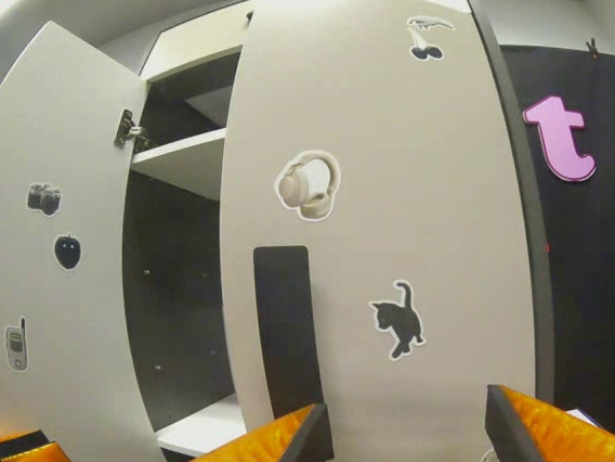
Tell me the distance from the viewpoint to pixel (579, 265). Roughly 636 mm.
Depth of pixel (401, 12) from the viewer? About 335 mm from the camera.
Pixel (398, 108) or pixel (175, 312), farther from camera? Pixel (175, 312) lies farther out.
